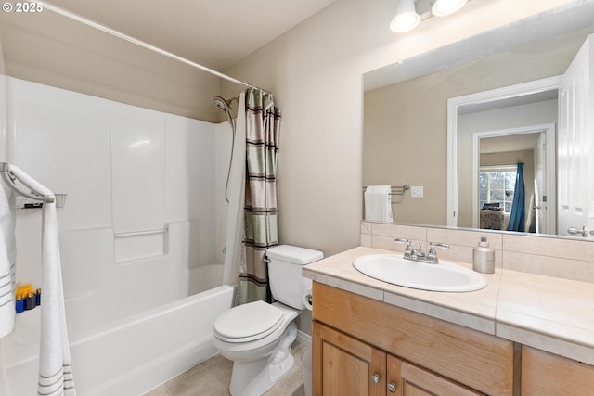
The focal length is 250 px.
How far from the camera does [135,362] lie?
4.69 ft

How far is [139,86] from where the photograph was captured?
2.28m

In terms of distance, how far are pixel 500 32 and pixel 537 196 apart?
77cm

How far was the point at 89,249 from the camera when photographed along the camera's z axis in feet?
6.09

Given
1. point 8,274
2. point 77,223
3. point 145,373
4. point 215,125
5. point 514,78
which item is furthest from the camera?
point 215,125

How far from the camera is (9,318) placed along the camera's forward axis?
66cm

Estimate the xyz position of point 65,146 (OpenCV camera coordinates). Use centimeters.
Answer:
(-168, -37, 178)

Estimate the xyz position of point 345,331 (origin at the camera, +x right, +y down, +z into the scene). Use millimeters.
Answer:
(199, 547, 1006)

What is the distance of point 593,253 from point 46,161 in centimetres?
302

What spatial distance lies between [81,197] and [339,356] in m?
2.07

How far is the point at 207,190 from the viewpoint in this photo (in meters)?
2.63

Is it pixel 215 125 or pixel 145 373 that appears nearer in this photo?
pixel 145 373

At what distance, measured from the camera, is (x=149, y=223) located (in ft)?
7.27

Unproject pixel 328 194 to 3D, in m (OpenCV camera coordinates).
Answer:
(0.22, -0.03, 1.76)

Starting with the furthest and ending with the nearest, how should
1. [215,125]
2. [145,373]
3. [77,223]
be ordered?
[215,125], [77,223], [145,373]

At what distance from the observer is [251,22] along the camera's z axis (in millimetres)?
1934

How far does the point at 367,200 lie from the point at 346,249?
14.3 inches

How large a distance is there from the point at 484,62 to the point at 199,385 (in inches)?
93.9

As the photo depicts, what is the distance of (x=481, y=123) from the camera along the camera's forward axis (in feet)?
3.98

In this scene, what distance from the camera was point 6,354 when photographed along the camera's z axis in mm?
1159

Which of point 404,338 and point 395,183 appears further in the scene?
point 395,183

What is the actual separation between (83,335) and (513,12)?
265 centimetres

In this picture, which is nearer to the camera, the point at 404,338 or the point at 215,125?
the point at 404,338
